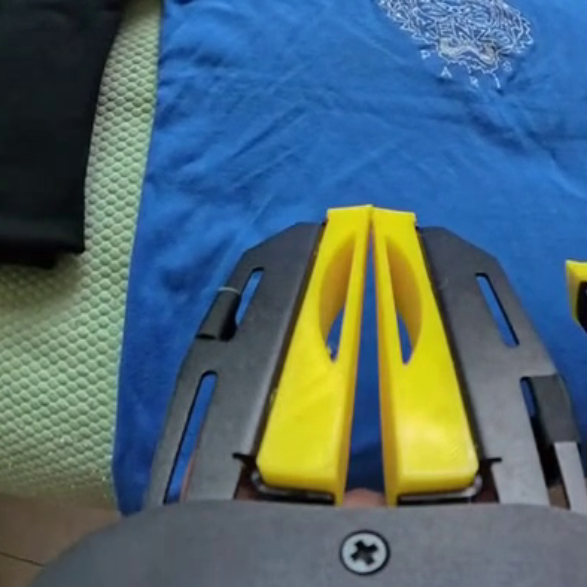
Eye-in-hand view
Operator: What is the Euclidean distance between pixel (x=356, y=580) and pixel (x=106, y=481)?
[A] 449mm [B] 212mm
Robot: [B] 212mm
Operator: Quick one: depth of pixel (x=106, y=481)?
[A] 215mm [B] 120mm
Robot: [A] 215mm
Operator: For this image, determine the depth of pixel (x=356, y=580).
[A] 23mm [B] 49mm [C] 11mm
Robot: [B] 49mm
